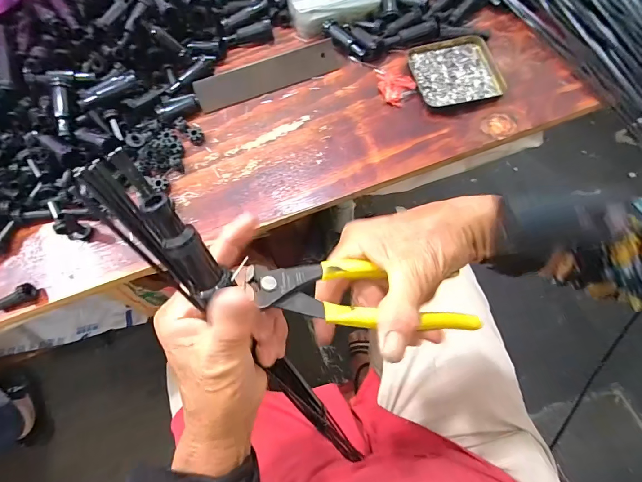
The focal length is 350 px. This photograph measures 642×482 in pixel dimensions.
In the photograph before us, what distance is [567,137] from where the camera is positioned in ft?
3.88

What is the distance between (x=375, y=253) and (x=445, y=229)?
49mm

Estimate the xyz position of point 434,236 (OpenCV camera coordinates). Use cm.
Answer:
(7.5, -0.3, 23.2)

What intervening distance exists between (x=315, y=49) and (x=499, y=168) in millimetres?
928

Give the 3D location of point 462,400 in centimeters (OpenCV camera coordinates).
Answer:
(16.7, 18.9, 41.6)

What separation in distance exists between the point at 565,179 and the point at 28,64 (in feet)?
4.85

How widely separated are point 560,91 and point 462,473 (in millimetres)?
440

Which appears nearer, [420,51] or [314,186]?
[314,186]

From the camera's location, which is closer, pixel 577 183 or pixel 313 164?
pixel 313 164

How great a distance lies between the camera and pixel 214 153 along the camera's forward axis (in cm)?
40.9

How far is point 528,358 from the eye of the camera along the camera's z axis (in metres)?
1.07

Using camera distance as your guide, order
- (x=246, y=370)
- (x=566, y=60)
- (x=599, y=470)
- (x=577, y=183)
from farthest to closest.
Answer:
(x=577, y=183)
(x=599, y=470)
(x=566, y=60)
(x=246, y=370)

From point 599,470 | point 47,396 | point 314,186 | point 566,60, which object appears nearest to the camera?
point 314,186

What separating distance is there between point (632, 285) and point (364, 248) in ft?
0.55

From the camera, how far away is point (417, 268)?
22.3cm

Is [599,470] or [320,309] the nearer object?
[320,309]

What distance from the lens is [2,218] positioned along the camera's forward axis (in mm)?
372

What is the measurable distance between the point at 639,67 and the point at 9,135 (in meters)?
0.71

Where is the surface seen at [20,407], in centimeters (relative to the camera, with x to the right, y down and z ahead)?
(-77.3, 42.8, 90.5)

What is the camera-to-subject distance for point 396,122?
0.41m

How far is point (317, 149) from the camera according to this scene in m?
0.40

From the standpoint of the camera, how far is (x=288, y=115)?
1.384ft

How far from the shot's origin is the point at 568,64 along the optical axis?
1.386ft
